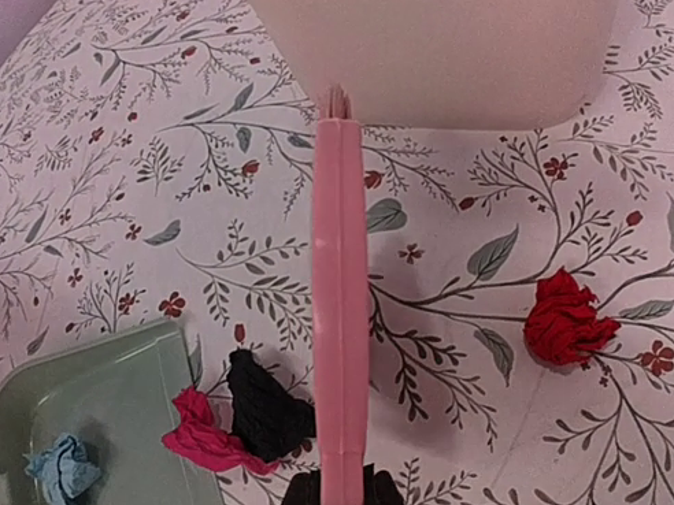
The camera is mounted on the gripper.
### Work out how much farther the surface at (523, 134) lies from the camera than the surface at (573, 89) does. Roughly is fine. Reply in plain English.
Along the depth axis, the surface at (523, 134) lies beyond the surface at (573, 89) by 32 mm.

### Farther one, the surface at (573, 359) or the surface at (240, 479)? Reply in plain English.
Of the surface at (573, 359) and the surface at (240, 479), the more remote from the camera is the surface at (240, 479).

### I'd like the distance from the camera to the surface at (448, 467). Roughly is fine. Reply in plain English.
The surface at (448, 467) appears at a camera distance of 172 mm.

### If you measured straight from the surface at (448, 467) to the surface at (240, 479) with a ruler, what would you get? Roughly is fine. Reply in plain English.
The vector from the surface at (448, 467) to the surface at (240, 479) has a length of 93 mm.

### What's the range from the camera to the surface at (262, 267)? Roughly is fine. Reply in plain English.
The estimated depth of the surface at (262, 267) from the camera is 241 mm.

